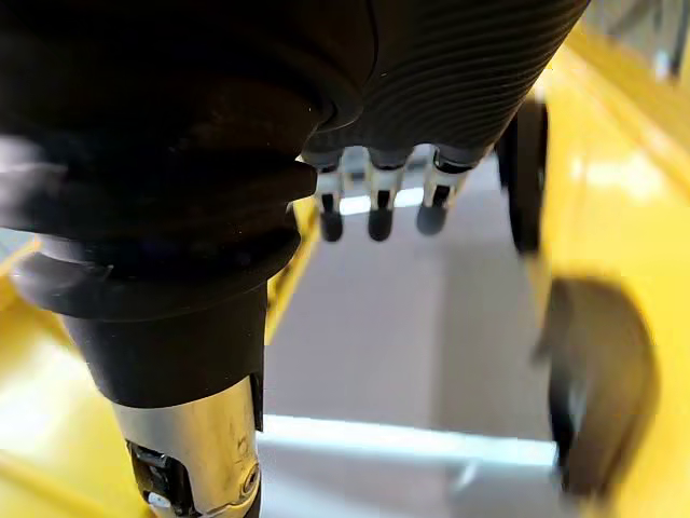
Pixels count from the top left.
Question: please estimate depth for the spot at x=419, y=111
[cm]
Answer: 8.6 centimeters

Question: Less than 2 centimeters from the camera: is that where the spot at x=57, y=166 is?
Answer: no

Question: Estimate depth: the spot at x=190, y=362. [cm]
Answer: 6.5 centimeters

Question: From the camera, how far is the spot at x=164, y=303 (cm)?
Answer: 5.4 centimeters

Question: What's the depth of the spot at x=284, y=191 in this frame (cm)?
Answer: 6.2 centimeters

Question: the spot at x=201, y=371 vs the spot at x=337, y=131, which is further away
Answer: the spot at x=337, y=131

